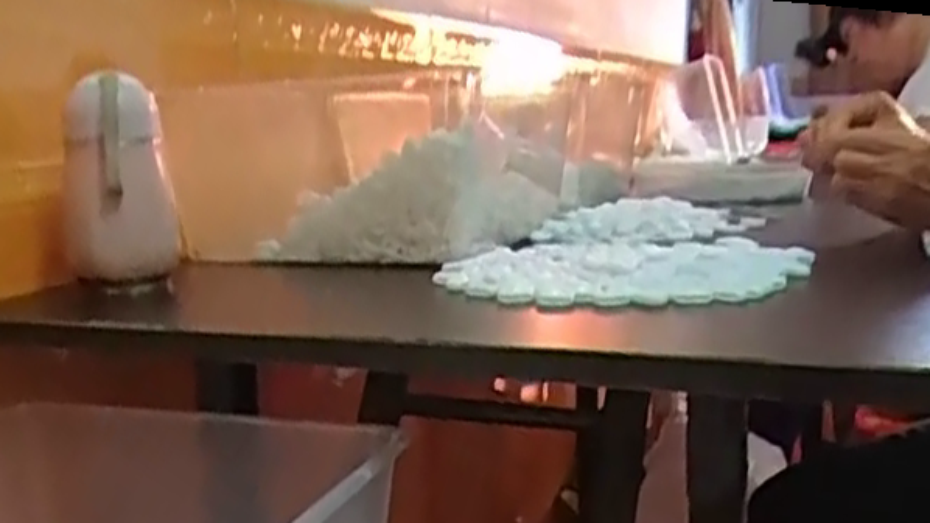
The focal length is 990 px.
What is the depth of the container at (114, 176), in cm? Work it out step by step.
Edges: (121, 72), (121, 281)
Real size ≈ 14.9 cm
Size in pixels = 281 - 72 = 209 px
Distance from the camera = focal length · real size / size in pixels = 990 · 14.9 / 209 = 70.6 cm
